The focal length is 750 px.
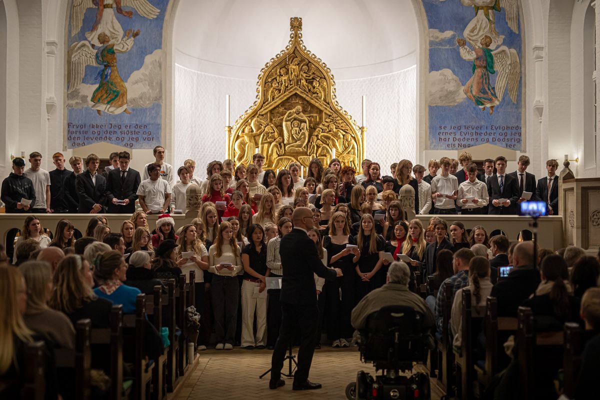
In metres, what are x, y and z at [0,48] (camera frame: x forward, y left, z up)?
(16.70, 6.65, 3.36)

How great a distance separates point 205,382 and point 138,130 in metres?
11.0

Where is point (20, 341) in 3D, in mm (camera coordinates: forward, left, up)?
(3906, 1451, -736)

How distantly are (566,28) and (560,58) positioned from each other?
69cm

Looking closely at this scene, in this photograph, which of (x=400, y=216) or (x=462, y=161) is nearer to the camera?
(x=400, y=216)

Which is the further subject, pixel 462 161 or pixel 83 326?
pixel 462 161

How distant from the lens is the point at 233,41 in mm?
20562

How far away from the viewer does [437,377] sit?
26.0 feet

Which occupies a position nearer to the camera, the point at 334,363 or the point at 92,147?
the point at 334,363

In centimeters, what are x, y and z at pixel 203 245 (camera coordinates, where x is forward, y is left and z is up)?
(1005, 129, -61)

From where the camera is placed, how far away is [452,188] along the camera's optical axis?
1363 centimetres

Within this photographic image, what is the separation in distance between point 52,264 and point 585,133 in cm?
1361

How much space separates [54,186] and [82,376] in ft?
32.7

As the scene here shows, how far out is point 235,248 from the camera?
10.1 metres

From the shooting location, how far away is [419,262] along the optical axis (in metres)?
10.0

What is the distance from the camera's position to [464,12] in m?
18.4

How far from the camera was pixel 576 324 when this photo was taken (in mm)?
4160

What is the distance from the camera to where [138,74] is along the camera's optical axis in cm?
1811

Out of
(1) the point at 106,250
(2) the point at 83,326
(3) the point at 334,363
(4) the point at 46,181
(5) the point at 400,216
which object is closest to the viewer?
(2) the point at 83,326

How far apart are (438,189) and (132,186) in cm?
546

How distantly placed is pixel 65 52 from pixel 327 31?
280 inches

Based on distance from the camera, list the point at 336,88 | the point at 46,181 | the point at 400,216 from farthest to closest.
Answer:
the point at 336,88, the point at 46,181, the point at 400,216

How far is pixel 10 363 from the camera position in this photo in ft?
12.6
